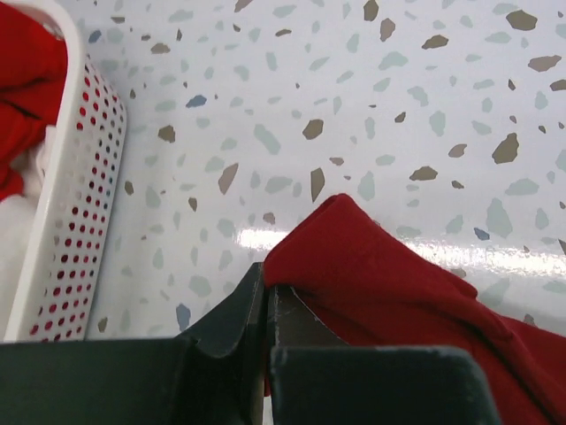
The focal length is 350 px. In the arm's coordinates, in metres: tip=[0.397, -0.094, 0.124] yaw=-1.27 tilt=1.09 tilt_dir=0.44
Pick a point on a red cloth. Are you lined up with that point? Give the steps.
Red cloth: pixel (34, 57)
Spot straight below the gripper: (315, 282)
Gap right in the picture ≈ -0.182 m
Gap up in the picture ≈ 0.156 m
Picture right, in the arm's axes = (cos(yaw), sin(yaw)) = (cos(-1.27), sin(-1.27)) = (0.296, -0.955)
Picture up, in the arm's axes = (-sin(yaw), cos(yaw)) = (0.955, 0.296)
Move = gap right · picture right + gap up · picture up = -0.182 · (0.296, -0.955) + 0.156 · (0.955, 0.296) = (0.095, 0.220) m
New position = tip + move = (0.397, -0.094) + (0.095, 0.220) = (0.492, 0.126) m
Distance to move = √(0.095² + 0.220²) = 0.240 m
Lined up (within 0.02 m)? 0.240 ≥ 0.02, so no
